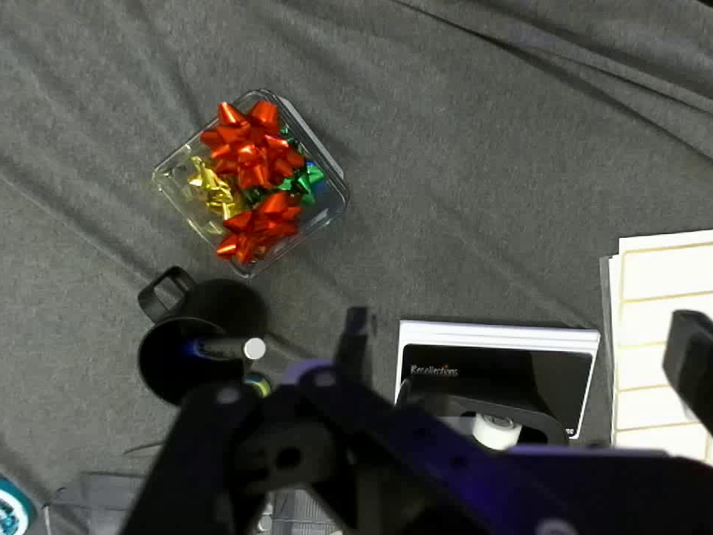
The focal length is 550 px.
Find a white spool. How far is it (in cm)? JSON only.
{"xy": [495, 432], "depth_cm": 49.1}
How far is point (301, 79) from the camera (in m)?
0.45
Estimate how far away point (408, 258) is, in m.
0.51
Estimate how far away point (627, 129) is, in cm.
47.5
